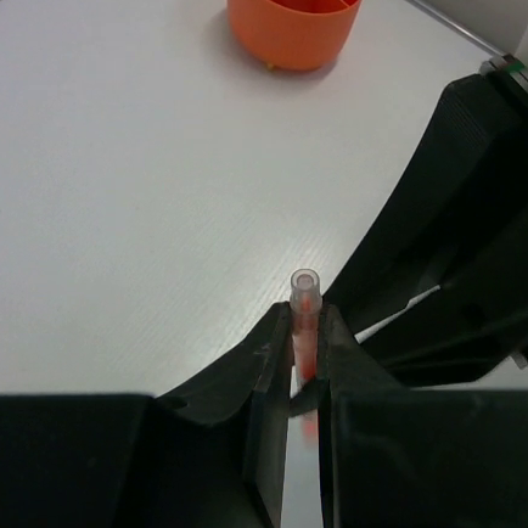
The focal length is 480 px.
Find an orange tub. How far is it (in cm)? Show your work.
Pixel: (286, 37)
Edges: (229, 17), (354, 17)
Size in pixels = 354 - 229 = 125 px
Real size ≈ 13.7 cm
Distance from the camera = focal length · real size / size in pixels = 480 · 13.7 / 125 = 52.6 cm
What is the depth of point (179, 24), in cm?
55.0
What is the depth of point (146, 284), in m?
0.415
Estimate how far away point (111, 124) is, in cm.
47.2
